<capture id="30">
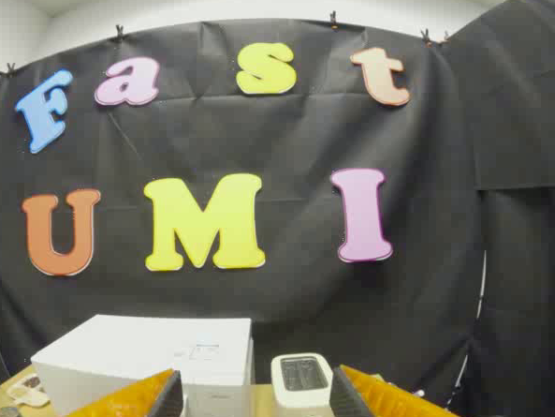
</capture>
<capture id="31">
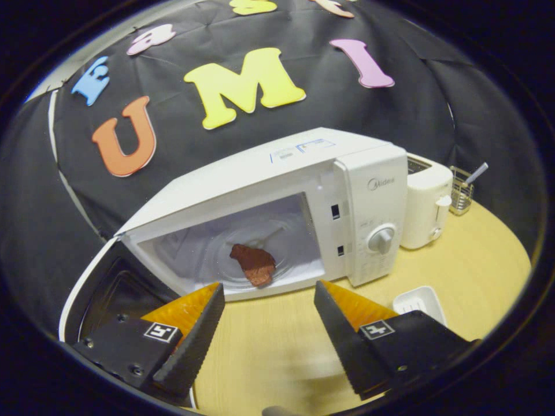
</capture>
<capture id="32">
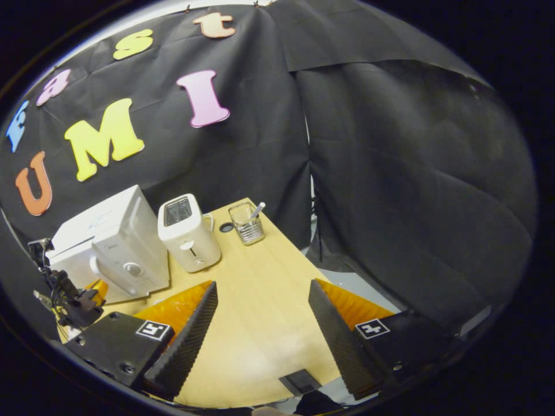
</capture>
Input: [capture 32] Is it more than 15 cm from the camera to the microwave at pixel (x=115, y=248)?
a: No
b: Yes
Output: b: Yes
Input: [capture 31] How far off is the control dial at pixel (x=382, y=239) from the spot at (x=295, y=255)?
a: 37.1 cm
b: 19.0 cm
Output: b: 19.0 cm
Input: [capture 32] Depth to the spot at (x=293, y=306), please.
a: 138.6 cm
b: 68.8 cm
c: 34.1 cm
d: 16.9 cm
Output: c: 34.1 cm
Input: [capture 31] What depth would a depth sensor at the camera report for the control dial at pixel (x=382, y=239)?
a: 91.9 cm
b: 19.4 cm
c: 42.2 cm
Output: b: 19.4 cm
